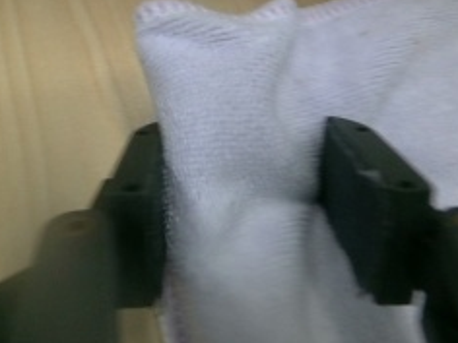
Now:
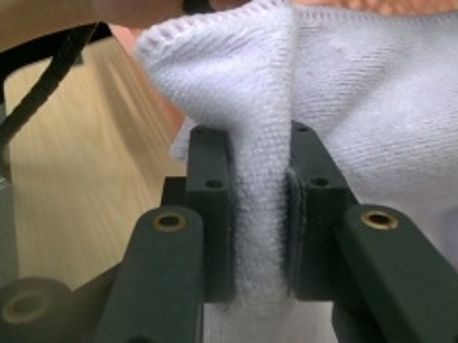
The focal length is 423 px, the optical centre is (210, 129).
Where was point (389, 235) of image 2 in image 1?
on the gripper
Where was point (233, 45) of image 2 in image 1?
moved
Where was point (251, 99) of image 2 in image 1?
moved
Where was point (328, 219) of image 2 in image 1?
on the gripper
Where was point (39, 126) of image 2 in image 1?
out of view
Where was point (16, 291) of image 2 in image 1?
on the gripper
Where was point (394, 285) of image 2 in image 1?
on the gripper
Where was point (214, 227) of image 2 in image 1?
on the gripper
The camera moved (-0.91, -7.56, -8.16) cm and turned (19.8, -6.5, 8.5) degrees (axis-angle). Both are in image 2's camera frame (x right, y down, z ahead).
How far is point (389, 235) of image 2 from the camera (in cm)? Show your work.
Match in image 1: it moves with the camera, so can't triangulate
Depth ≈ 6.6 cm
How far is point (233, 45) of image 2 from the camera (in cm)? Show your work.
Match in image 1: it moved, so can't triangulate
Depth ≈ 9.8 cm
